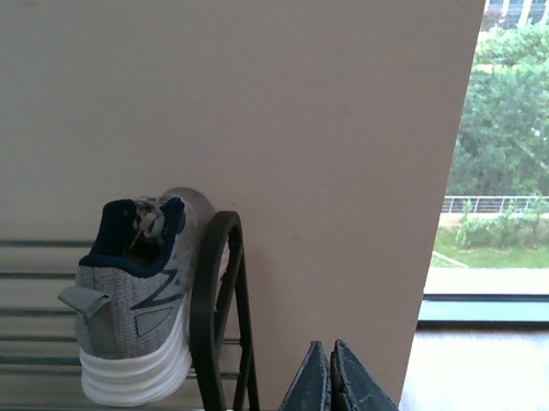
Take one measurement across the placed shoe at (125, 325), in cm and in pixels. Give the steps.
Actual span ≈ 16.4 cm
Edges: (113, 405), (145, 199)
Apparent span = √((145 - 113)² + (405 - 199)²) = 208 px
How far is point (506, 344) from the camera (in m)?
1.107
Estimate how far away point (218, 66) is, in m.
0.414
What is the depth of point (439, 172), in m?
0.475
